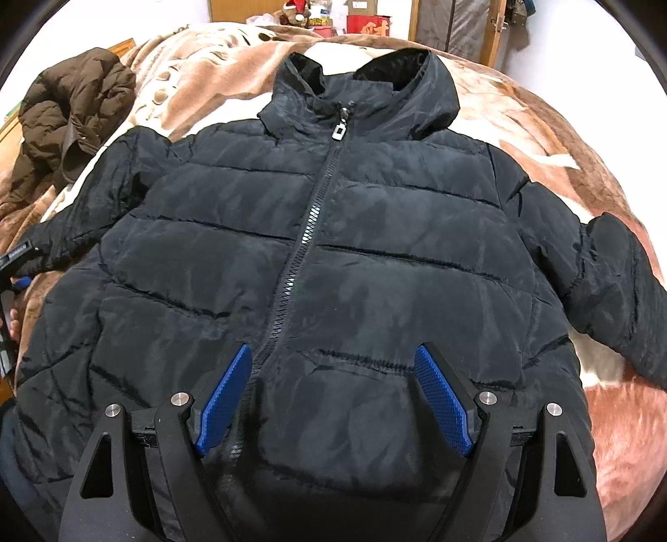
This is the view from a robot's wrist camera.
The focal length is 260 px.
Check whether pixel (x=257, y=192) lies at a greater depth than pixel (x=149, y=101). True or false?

false

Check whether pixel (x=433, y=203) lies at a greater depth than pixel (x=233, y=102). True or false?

false

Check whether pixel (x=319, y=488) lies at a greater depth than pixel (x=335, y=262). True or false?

false

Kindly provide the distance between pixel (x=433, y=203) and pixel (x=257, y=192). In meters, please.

0.158 m

